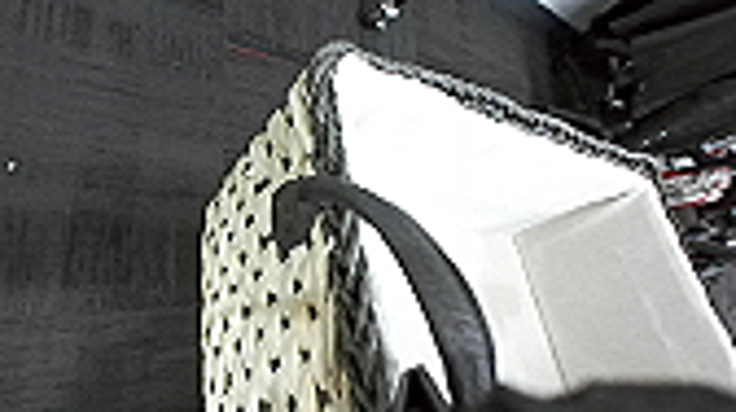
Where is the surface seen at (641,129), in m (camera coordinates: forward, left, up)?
(1.317, -0.942, 0.296)

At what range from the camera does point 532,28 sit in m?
1.84

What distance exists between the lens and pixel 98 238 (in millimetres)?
665

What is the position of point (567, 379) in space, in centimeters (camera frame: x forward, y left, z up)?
(42.2, -22.1, -17.5)

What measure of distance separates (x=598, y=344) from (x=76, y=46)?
922 millimetres

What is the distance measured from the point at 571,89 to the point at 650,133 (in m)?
0.79

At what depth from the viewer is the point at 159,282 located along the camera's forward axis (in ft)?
2.33

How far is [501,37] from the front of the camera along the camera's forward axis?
166.1cm

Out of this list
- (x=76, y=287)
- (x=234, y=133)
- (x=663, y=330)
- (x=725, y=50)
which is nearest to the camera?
(x=663, y=330)

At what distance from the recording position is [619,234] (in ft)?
1.27

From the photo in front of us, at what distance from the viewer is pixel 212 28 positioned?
86.9 cm

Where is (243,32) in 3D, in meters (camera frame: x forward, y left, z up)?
(0.916, 0.280, 0.431)

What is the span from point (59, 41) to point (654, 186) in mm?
919

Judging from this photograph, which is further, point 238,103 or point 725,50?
point 725,50

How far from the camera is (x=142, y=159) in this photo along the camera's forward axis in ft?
2.40

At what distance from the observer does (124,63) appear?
74.5 cm

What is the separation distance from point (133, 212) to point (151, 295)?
0.15 m

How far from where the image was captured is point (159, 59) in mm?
787

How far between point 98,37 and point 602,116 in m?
1.98

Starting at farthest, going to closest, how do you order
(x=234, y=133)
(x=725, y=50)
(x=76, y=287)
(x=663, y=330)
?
(x=725, y=50)
(x=234, y=133)
(x=76, y=287)
(x=663, y=330)

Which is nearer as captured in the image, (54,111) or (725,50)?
(54,111)

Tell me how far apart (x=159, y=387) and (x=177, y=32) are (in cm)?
69.9

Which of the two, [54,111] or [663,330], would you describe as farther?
[54,111]
